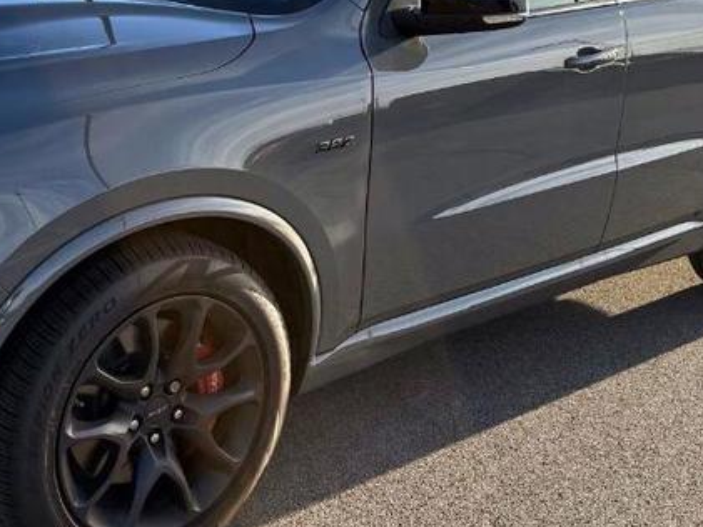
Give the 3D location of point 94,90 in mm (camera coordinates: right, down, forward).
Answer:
(-555, -372, 2344)

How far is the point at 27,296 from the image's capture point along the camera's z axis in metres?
2.25

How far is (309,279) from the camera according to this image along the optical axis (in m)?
2.83

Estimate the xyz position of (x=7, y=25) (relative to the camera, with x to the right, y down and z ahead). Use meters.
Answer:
(-0.83, -0.57, 2.57)

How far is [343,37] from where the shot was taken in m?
2.81

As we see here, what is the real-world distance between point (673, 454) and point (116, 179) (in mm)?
2051

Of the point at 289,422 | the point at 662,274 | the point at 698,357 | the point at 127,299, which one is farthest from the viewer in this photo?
the point at 662,274

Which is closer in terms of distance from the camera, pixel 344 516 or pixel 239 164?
pixel 239 164

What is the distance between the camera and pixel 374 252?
299 cm

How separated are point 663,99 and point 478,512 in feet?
5.14

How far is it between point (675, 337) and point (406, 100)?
1.98m

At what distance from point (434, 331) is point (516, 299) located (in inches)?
15.1

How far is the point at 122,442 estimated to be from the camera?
2598 mm

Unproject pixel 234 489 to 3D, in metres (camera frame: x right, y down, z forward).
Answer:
(-0.30, 0.57, 2.88)

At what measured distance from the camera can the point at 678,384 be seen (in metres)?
4.03

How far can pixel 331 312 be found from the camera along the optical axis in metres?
2.96

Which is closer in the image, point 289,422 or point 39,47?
point 39,47

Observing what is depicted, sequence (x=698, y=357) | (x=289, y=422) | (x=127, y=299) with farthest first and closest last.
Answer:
(x=698, y=357)
(x=289, y=422)
(x=127, y=299)

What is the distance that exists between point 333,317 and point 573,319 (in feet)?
5.97

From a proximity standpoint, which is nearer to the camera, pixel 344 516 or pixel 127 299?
pixel 127 299

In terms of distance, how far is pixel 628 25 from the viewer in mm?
3626

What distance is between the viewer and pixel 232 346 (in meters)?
2.74

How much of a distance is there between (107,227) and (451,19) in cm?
113
